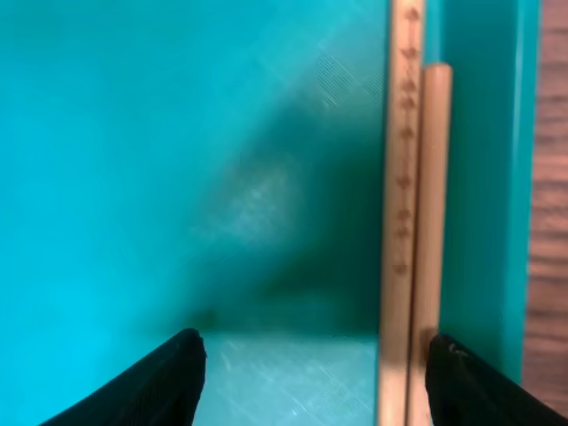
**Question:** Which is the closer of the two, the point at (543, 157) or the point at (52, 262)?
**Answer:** the point at (543, 157)

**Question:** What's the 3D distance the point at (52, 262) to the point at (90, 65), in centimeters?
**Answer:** approximately 6 cm

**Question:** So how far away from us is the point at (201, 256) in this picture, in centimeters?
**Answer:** approximately 11 cm

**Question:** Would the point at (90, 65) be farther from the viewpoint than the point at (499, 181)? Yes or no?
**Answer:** yes

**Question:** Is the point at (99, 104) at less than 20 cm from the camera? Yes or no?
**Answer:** yes

